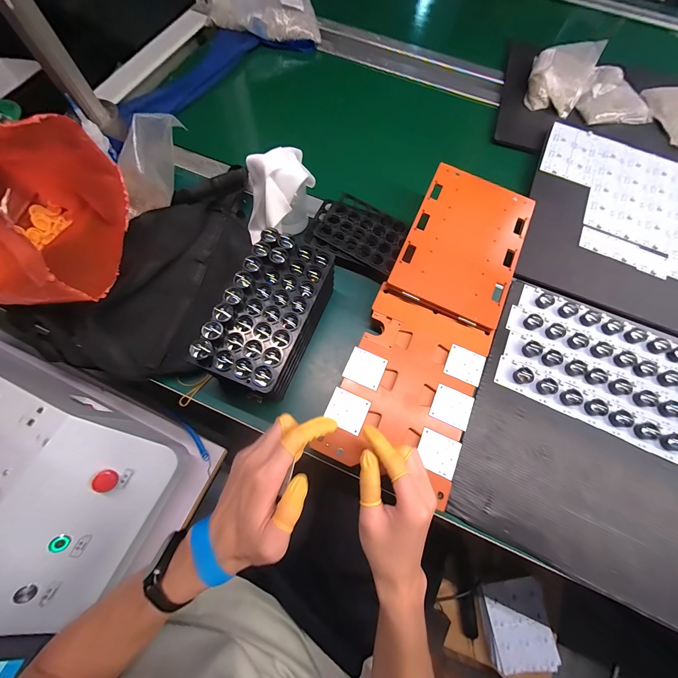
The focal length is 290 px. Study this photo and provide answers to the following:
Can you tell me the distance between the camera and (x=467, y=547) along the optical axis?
78.5 cm

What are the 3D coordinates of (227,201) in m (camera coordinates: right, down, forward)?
(-0.180, -0.223, 0.465)

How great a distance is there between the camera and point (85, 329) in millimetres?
373

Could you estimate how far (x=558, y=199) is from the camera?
511mm

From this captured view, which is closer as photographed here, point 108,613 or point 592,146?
point 108,613

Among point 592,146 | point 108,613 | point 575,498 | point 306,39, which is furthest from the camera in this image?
point 306,39

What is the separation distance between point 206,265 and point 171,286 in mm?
58

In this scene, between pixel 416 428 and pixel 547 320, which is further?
pixel 547 320

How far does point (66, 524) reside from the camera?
1.277 ft

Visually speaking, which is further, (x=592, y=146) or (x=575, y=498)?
(x=592, y=146)

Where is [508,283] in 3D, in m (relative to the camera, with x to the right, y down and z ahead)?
(0.239, -0.078, 0.405)

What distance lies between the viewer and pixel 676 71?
102.0 centimetres

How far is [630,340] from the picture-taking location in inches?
16.69

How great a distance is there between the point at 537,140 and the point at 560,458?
1.888ft

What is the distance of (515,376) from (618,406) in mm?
141

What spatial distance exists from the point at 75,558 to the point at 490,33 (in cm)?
183.6

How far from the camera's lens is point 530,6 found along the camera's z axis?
0.980 meters

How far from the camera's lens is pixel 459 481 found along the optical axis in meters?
0.360

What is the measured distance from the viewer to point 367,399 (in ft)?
1.191

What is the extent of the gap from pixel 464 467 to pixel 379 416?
0.129m

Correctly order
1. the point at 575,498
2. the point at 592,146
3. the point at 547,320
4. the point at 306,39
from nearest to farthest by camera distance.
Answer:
the point at 575,498, the point at 547,320, the point at 592,146, the point at 306,39

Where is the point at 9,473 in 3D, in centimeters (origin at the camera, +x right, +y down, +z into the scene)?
(-41.7, 17.0, 36.3)

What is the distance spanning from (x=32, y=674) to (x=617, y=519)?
63.5cm
